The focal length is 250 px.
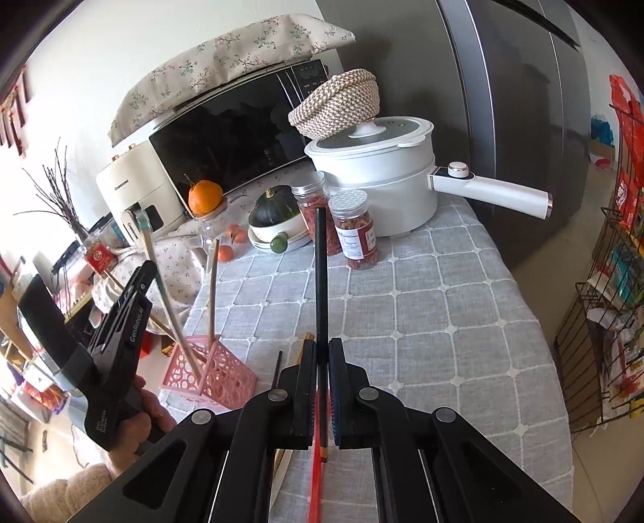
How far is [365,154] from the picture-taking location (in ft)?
1.020

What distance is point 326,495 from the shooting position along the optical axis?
0.608ft

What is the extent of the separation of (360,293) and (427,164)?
0.236 meters

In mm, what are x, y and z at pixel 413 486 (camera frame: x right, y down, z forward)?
(20, 46, 39)

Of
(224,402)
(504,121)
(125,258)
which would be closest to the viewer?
(224,402)

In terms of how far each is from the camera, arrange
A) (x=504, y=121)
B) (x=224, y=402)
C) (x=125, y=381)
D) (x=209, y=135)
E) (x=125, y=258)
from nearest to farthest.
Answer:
(x=125, y=381)
(x=224, y=402)
(x=504, y=121)
(x=209, y=135)
(x=125, y=258)

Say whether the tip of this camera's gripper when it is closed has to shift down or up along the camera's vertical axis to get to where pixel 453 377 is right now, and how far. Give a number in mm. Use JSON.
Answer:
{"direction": "down", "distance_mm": 70}

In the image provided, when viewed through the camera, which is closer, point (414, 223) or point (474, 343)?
point (474, 343)

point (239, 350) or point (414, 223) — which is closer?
point (239, 350)

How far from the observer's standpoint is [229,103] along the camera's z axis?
0.416m

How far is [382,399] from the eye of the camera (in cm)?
7.2

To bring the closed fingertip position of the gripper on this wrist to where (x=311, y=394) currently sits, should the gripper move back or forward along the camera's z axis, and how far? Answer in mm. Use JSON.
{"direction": "back", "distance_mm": 53}

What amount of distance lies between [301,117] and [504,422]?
0.506m

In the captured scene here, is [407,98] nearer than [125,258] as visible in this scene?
Yes

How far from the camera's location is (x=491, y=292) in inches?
11.30

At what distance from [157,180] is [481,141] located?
785 mm

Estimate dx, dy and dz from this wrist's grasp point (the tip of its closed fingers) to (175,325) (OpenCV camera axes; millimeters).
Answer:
(-160, 9, 100)

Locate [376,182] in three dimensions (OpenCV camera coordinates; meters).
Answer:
(0.078, -0.151, 0.344)

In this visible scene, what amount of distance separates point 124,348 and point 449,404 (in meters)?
0.296

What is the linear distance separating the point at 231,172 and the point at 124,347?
0.523m

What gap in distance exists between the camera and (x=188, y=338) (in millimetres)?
272

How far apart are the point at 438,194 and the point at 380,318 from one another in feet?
1.085

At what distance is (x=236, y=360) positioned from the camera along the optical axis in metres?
0.286

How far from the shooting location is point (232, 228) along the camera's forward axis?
21.80 inches

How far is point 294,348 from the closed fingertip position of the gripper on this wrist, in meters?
0.218

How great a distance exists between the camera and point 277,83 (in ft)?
1.371

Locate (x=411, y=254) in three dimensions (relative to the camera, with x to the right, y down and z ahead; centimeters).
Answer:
(14.3, -4.7, 38.5)
